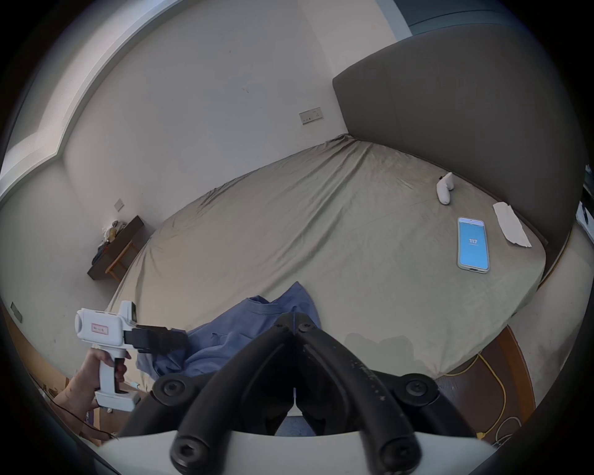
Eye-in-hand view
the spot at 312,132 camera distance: 123.7 cm.
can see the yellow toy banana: False.
